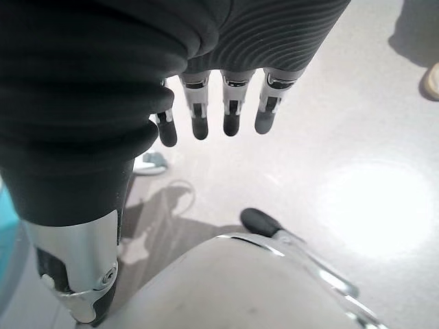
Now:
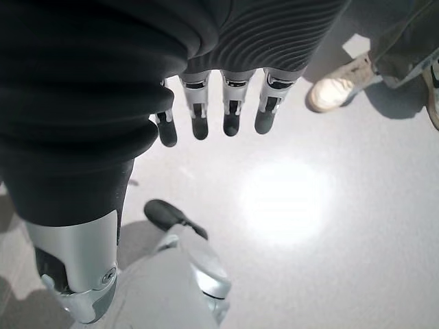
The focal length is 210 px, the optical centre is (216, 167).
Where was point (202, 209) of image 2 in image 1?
[299, 219]
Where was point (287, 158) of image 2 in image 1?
[400, 159]
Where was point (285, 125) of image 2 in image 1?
[394, 121]
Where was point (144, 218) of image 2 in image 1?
[242, 228]
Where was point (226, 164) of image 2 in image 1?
[322, 171]
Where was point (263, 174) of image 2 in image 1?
[369, 179]
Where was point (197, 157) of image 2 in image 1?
[289, 165]
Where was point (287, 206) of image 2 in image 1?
[407, 217]
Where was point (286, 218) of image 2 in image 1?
[406, 231]
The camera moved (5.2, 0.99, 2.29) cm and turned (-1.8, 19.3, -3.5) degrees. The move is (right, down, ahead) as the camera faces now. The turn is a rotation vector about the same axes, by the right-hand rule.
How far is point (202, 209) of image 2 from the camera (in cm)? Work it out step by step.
Match in image 1: (299, 219)
Lens distortion: small
Without the rotation = (299, 219) rotated by (1.8, -19.3, 3.5) degrees = (221, 211)
Disparity in x = 221 - 202 = 19 px
Pixels from centre = 221 - 216 = 5 px
Depth = (focal length × move right - pixels from centre × move ahead) / disparity = (210 × 5.2 - 5 × 2.29) / 19 = (1092 - 11.45) / 19 = 1080.55 / 19 = 56.9 cm
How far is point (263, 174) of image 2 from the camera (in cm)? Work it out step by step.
Match in image 1: (369, 179)
Lens distortion: small
Without the rotation = (369, 179) rotated by (1.8, -19.3, 3.5) degrees = (279, 177)
Disparity in x = 279 - 263 = 16 px
Pixels from centre = 279 - 216 = 63 px
Depth = (focal length × move right - pixels from centre × move ahead) / disparity = (210 × 5.2 - 63 × 2.29) / 16 = (1092 - 144.27) / 16 = 947.73 / 16 = 59.2 cm
